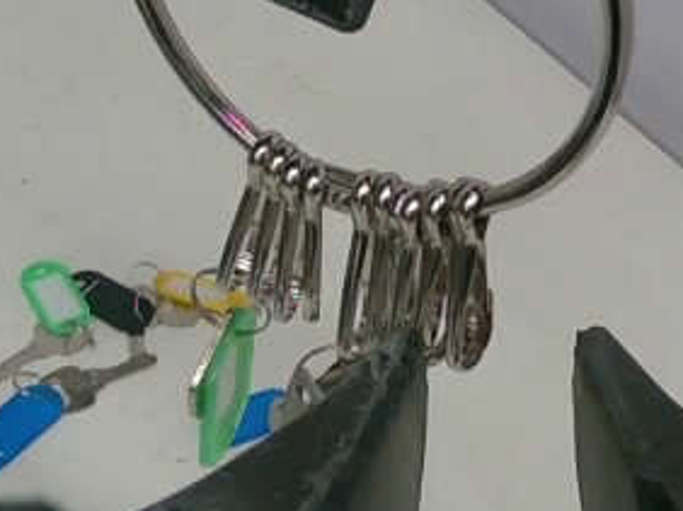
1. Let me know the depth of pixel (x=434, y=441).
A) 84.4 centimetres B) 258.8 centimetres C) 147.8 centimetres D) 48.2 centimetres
D
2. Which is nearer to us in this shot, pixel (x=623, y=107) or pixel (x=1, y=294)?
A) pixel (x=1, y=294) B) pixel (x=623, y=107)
A
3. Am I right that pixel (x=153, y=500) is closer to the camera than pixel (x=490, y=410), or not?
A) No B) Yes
B
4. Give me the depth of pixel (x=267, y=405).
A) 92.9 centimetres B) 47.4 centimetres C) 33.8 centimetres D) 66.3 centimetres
B
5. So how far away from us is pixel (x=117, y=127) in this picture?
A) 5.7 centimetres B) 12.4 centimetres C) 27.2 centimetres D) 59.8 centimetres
D
